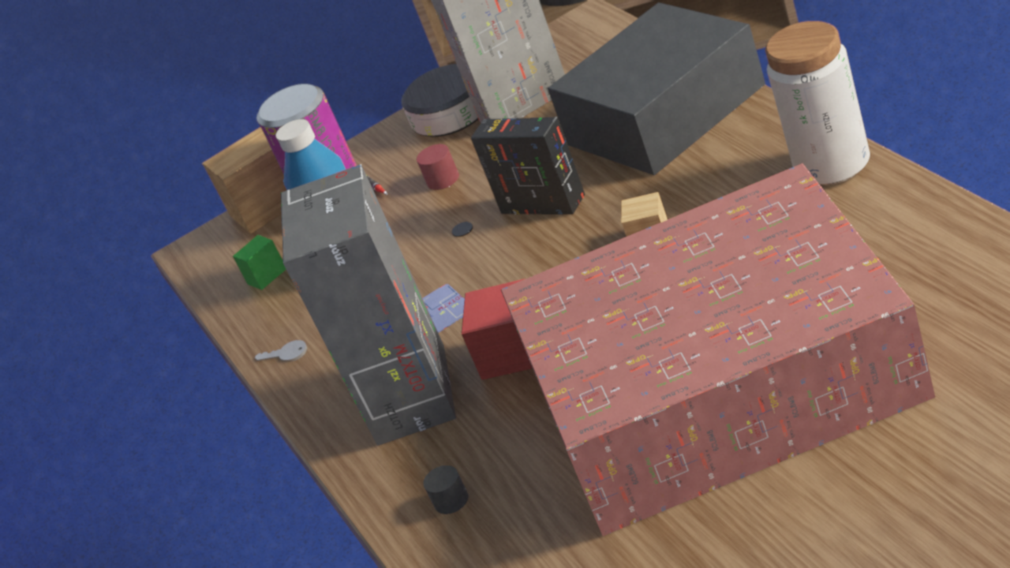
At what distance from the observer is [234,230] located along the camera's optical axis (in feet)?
5.26

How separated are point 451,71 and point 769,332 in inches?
25.26

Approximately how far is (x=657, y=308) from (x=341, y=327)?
23.6cm

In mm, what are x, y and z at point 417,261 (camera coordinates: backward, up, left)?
(-1457, 20, 79)

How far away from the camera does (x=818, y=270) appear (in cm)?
112.7

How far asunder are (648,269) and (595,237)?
209 mm

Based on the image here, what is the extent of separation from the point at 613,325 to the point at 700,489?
13.1 cm

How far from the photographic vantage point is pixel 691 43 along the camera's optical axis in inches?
57.66

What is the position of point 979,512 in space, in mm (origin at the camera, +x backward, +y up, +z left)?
(-1030, -145, -301)

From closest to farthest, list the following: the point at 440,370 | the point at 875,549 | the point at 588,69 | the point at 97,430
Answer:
the point at 875,549
the point at 440,370
the point at 588,69
the point at 97,430

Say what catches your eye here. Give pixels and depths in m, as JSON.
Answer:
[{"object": "box", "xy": [657, 87], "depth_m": 1.426}, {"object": "block", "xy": [259, 262], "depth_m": 1.493}]

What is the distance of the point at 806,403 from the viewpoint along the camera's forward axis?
1.10m

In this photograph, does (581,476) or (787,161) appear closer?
(581,476)

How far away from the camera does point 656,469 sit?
3.601 feet

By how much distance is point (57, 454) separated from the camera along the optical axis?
115.85 inches

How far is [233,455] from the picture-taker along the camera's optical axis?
277.3 centimetres

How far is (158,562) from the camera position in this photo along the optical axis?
2.62 m

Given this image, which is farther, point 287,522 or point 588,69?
point 287,522
